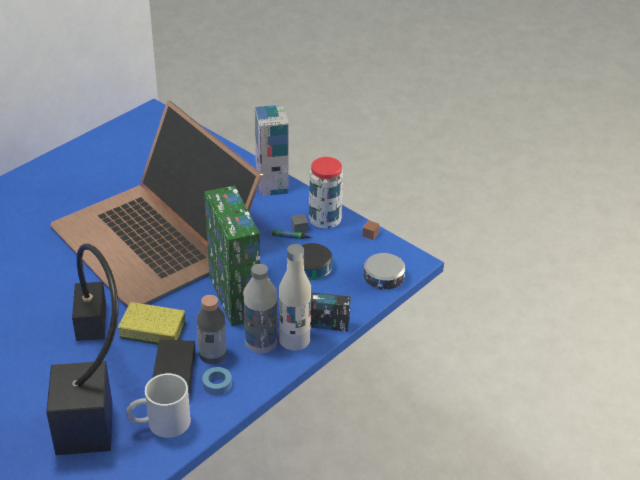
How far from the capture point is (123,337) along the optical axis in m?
2.061

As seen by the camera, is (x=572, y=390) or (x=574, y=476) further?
(x=572, y=390)

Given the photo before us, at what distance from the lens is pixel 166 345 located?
6.603ft

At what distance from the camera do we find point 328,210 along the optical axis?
2302 millimetres

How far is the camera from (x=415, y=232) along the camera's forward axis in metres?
3.676

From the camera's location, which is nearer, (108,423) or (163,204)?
(108,423)

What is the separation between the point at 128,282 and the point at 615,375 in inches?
65.14

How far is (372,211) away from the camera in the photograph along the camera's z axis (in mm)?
3761

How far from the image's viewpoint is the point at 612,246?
3.641 meters

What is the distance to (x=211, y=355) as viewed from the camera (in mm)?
2004

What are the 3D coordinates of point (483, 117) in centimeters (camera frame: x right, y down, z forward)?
(65.5, -49.1, 424.6)

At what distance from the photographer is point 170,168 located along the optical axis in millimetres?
2349

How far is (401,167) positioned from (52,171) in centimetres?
175.9

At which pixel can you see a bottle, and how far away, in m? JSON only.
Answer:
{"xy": [211, 331], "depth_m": 1.964}

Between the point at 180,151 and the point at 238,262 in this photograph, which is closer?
the point at 238,262

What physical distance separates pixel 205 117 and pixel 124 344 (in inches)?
88.80

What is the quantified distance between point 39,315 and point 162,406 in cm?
42.6

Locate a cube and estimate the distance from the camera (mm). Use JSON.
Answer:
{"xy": [299, 224], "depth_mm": 2306}

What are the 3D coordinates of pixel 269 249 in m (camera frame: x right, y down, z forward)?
(-0.109, 0.020, 2.283)
